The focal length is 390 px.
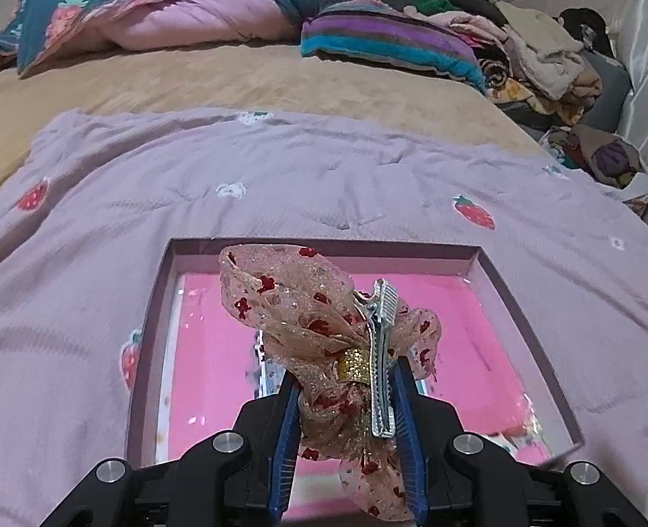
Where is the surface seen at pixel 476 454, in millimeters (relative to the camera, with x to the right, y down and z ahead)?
(31, 39, 69)

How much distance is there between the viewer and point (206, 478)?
0.07 meters

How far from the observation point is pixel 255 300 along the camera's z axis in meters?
0.10

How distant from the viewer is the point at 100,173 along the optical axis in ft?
1.39

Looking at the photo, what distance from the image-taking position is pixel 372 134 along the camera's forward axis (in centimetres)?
61.8

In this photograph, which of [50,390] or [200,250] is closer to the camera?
[50,390]

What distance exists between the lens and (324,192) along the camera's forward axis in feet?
1.51

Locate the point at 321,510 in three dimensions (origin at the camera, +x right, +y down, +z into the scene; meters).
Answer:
(-0.003, 0.133, 0.181)

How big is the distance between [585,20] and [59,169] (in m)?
2.35

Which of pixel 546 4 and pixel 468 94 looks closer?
pixel 468 94

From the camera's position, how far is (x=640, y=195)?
46.57 inches

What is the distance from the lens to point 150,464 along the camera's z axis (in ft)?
0.67

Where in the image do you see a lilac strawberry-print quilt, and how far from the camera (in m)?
(30, 329), 0.249 m

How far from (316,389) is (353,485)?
0.04 metres

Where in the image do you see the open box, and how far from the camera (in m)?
(504,322), 0.331 m

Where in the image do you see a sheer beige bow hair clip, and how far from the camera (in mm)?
(327, 329), 107 mm

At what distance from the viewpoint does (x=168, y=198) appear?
0.40m

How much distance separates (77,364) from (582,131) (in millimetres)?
1925

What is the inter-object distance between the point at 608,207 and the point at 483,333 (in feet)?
1.67

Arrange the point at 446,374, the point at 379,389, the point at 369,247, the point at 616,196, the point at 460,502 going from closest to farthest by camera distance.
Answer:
the point at 460,502
the point at 379,389
the point at 446,374
the point at 369,247
the point at 616,196
